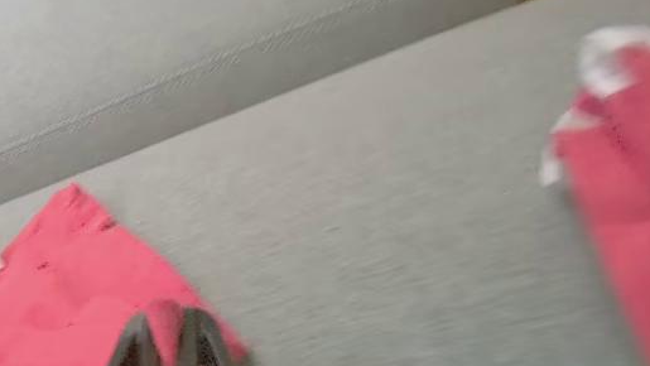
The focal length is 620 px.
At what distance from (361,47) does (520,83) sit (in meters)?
0.211

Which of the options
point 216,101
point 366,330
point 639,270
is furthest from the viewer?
point 216,101

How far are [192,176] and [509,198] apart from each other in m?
0.139

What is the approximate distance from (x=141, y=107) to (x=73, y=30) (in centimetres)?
11.4

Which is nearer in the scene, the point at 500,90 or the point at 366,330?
the point at 366,330

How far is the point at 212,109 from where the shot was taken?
476mm

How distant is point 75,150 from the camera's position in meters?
0.475

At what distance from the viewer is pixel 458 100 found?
28.2 cm

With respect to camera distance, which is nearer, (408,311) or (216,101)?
(408,311)

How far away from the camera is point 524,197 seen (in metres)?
0.227

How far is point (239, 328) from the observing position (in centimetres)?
21.3

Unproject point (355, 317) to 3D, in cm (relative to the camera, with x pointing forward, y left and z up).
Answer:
(20.6, -0.9, -4.3)

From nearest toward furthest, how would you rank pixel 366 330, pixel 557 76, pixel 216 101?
1. pixel 366 330
2. pixel 557 76
3. pixel 216 101

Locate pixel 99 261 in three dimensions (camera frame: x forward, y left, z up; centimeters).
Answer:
(23.1, 8.5, -3.0)

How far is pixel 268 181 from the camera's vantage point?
275mm

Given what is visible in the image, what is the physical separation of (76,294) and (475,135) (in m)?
0.160

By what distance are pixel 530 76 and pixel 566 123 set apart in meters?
0.077

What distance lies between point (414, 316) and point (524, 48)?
149mm

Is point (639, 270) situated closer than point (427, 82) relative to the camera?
Yes

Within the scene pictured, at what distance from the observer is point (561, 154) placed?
19.8cm

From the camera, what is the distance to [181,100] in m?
0.472

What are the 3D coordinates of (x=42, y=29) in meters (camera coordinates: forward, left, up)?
(0.539, 0.251, 0.141)

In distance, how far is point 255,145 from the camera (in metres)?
0.303
